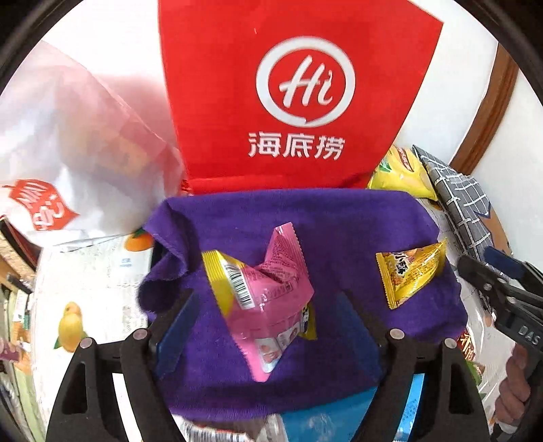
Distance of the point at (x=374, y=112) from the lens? Roughly 0.155 meters
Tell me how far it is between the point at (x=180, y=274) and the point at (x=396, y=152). Roughly 0.369 meters
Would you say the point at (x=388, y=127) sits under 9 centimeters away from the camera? No
